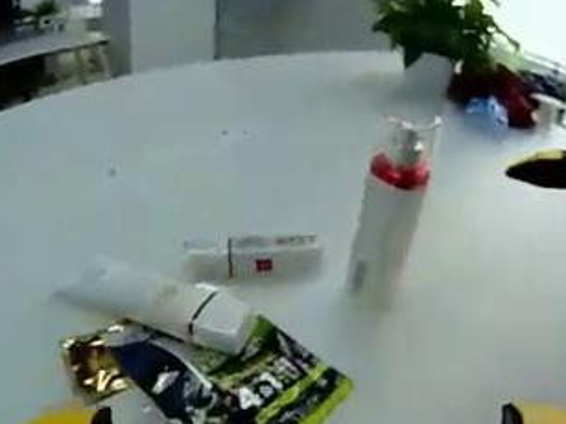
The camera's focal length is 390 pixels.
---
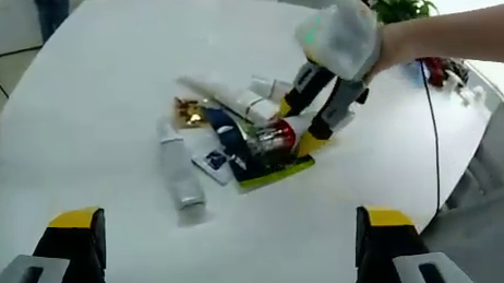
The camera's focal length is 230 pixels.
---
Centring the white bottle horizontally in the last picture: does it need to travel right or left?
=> right
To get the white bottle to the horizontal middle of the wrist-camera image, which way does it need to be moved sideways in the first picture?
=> left
